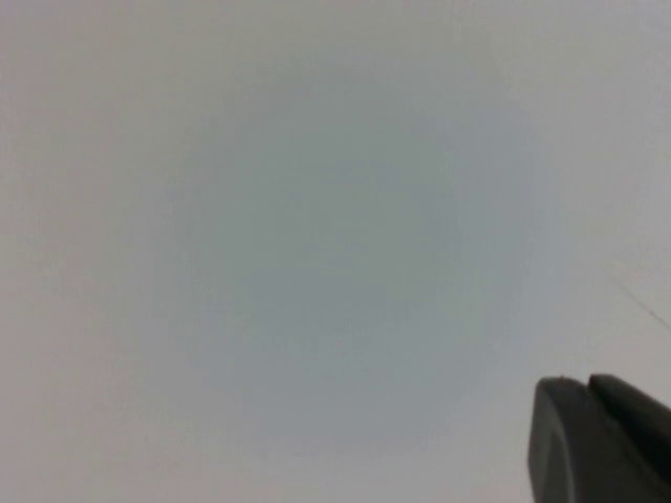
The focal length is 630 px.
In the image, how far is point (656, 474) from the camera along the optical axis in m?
0.081

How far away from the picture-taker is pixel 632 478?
0.076m

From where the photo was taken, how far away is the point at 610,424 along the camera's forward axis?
0.298 feet

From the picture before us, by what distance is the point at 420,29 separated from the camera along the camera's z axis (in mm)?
327

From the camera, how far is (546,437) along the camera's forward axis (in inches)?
4.03

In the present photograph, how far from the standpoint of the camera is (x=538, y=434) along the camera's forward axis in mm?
110

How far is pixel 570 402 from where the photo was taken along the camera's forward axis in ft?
0.321

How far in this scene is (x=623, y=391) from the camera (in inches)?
4.05

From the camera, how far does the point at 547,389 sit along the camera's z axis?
0.348ft
